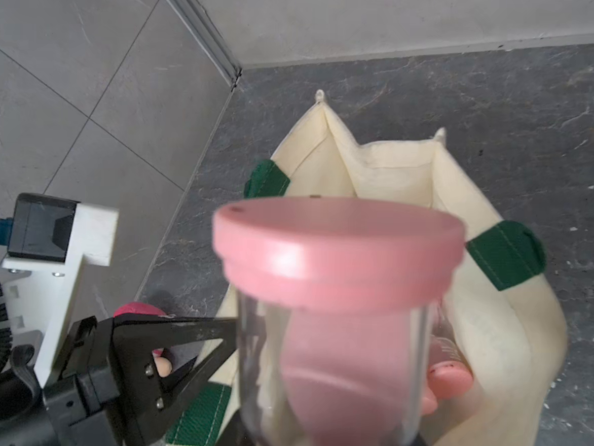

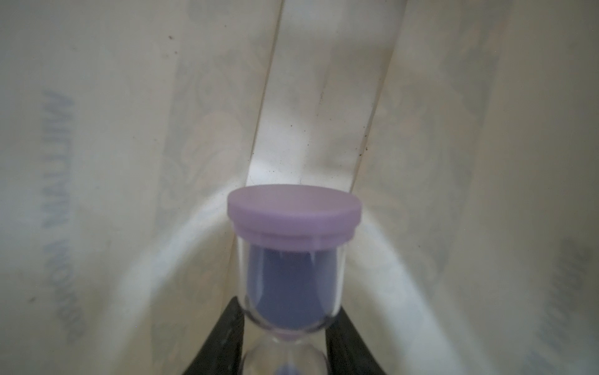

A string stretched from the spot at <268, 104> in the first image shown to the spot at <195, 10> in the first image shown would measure 8.8 inches.
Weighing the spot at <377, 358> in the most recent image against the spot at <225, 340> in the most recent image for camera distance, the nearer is the spot at <225, 340> in the most recent image.
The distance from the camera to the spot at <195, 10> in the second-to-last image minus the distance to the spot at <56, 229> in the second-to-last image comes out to 20.3 inches.
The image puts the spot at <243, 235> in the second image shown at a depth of 3.0 inches.
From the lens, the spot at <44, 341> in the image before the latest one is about 7.4 inches away.
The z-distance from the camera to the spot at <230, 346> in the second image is 2.9 inches.
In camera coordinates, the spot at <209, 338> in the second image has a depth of 2.9 inches.
